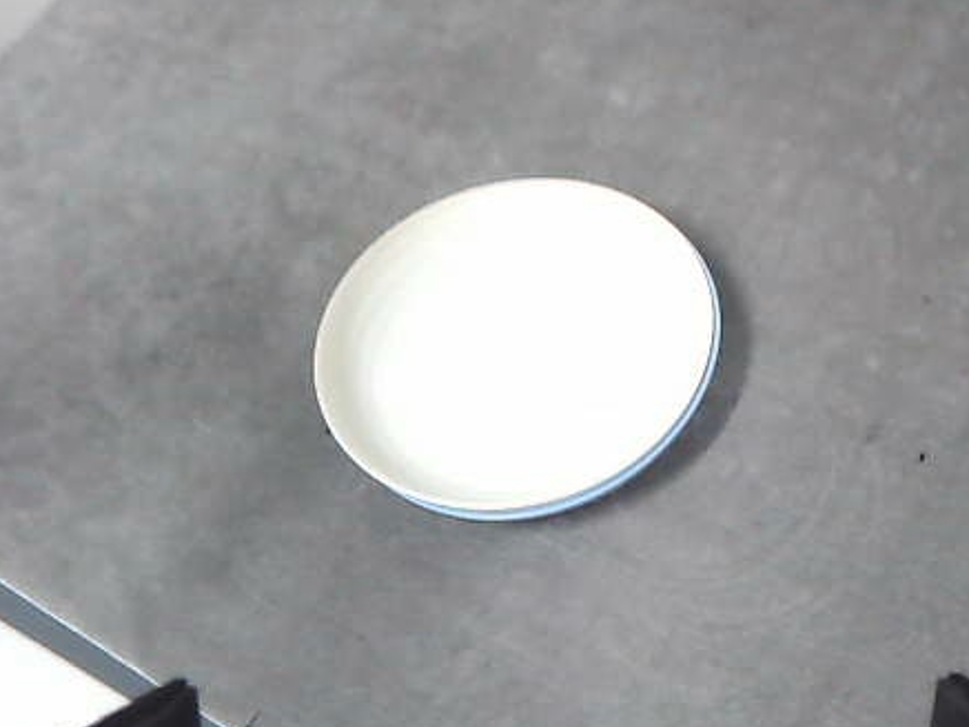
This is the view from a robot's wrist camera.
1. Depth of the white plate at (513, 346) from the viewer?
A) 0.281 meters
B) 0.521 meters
B)
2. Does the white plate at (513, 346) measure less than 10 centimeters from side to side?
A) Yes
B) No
B)
